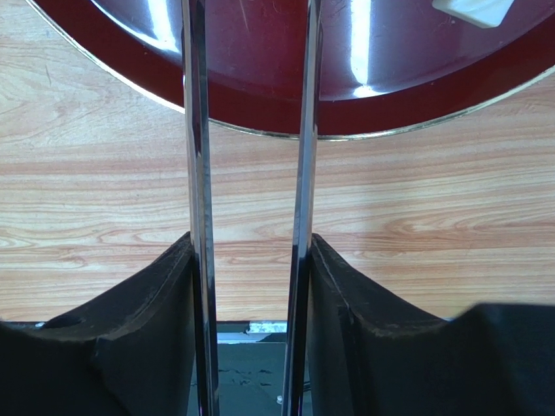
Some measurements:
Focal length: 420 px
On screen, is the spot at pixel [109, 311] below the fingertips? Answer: yes
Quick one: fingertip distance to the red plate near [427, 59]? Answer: 4.8 inches
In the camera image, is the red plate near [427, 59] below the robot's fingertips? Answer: no
